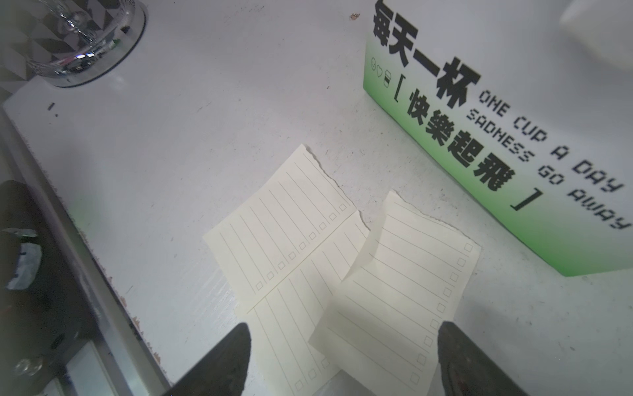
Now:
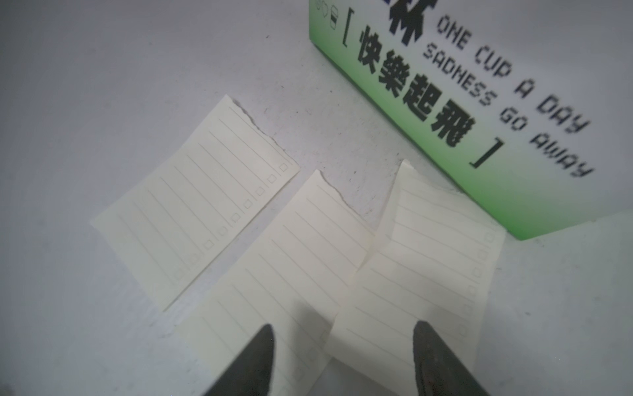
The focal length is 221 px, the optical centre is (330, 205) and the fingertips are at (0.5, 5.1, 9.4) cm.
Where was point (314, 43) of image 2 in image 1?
[367, 92]
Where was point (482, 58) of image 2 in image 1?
[520, 125]
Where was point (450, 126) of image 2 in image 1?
[491, 174]
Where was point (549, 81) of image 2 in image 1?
[583, 149]
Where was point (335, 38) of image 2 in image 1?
[388, 94]
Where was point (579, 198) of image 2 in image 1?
[619, 246]
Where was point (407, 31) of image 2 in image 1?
[452, 97]
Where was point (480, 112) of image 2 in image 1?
[519, 165]
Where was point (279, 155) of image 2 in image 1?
[339, 195]
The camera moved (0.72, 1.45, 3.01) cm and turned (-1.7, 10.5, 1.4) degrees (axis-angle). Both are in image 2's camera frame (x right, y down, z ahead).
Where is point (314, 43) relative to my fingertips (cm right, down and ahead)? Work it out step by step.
Match in image 1: (367, 92)
Lens distortion: small
Corrected for the turn = (367, 92) rotated by (1.7, -10.5, -1.4) degrees = (324, 85)
Shift in y = 85 − 43 = 42 px
Pixels from centre = 85 − 205 = -120 px
Depth = (focal length × move down − pixels from centre × move ahead) ÷ shift = (221 × 1.45 − (-120) × 3.01) ÷ 42 = (320.45 − (-361.2)) ÷ 42 = 681.65 ÷ 42 = 16.2 cm
Right of the camera ≈ -1.2 cm
Down from the camera ≈ -11.2 cm
From the fingertips = (right, down, depth) − fingertips = (-1.2, -11.2, 16.2) − (0.5, 5.1, 9.4) = (-1.7, -16.3, 6.8) cm
Between the fingers? no
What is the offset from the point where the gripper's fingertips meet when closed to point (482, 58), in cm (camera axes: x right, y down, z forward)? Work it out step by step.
Match in image 1: (520, 125)
Lens distortion: small
Corrected for the turn = (520, 125) rotated by (1.7, -10.5, -1.4) degrees = (458, 124)
Shift in y = 124 − 58 = 66 px
Pixels from centre = 124 − 205 = -81 px
Depth = (focal length × move down − pixels from centre × move ahead) ÷ shift = (221 × 1.45 − (-81) × 3.01) ÷ 66 = (320.45 − (-243.81)) ÷ 66 = 564.26 ÷ 66 = 8.5 cm
Right of the camera ≈ 5.9 cm
Down from the camera ≈ -5.3 cm
From the fingertips = (right, down, depth) − fingertips = (5.9, -5.3, 8.5) − (0.5, 5.1, 9.4) = (5.4, -10.4, -0.9) cm
Between the fingers? no
